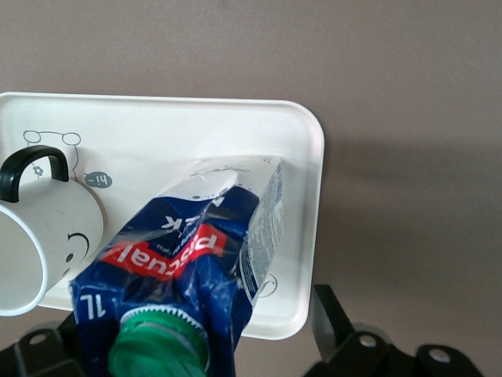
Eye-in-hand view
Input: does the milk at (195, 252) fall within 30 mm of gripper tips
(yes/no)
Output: No.
